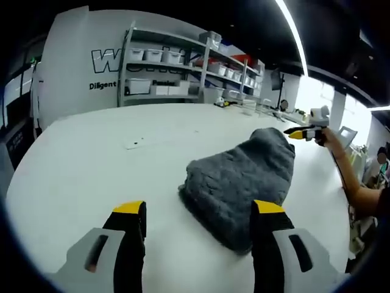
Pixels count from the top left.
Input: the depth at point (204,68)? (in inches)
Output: 86.5 inches
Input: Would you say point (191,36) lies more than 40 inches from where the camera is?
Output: yes
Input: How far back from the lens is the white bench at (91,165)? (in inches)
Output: 8.2 inches
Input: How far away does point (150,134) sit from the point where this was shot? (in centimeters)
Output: 38.7 centimeters
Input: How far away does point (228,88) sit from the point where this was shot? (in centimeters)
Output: 388.5 centimeters
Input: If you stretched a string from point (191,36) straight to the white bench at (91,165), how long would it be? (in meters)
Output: 3.397 meters
